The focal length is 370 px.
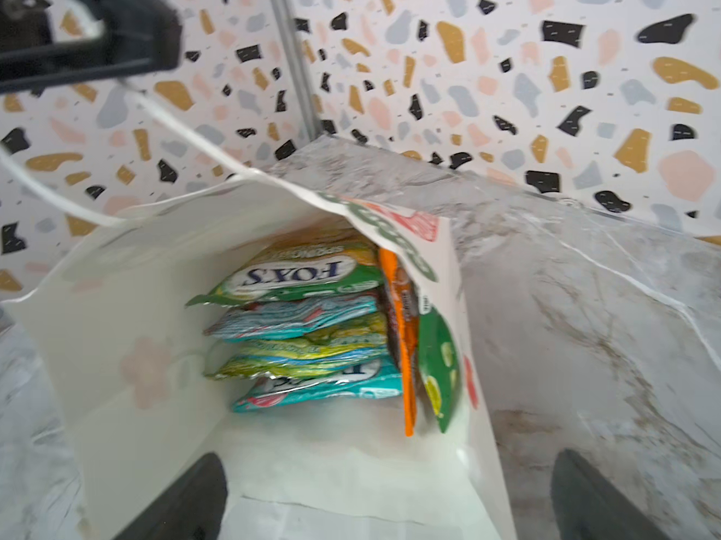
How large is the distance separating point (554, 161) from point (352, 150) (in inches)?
15.09

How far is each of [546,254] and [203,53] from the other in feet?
2.144

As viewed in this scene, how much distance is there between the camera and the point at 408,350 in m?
0.275

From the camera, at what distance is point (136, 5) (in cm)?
10.0

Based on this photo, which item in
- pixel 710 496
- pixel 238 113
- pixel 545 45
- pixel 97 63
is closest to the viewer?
pixel 97 63

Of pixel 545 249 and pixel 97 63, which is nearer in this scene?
pixel 97 63

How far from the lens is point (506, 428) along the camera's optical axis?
1.028ft

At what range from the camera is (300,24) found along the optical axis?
0.721m

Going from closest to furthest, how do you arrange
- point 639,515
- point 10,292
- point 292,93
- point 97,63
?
point 639,515, point 97,63, point 10,292, point 292,93

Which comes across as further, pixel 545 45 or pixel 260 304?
pixel 545 45

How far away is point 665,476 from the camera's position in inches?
10.28

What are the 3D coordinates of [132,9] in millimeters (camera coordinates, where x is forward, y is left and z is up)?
(100, 59, 64)

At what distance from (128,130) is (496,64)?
1.946ft

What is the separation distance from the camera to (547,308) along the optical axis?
0.391 meters

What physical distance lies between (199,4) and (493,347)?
69.7cm

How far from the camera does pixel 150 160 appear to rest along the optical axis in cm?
67.1

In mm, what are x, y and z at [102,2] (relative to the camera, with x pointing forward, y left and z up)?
(99, 66, 65)

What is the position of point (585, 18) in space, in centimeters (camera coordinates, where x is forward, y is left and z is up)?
(40.6, -26.7, 27.8)

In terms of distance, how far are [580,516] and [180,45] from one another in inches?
6.08

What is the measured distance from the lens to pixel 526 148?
545mm

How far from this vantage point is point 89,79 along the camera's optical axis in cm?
10.8

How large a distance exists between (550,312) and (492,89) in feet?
1.087

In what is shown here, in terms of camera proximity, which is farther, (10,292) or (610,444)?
(10,292)
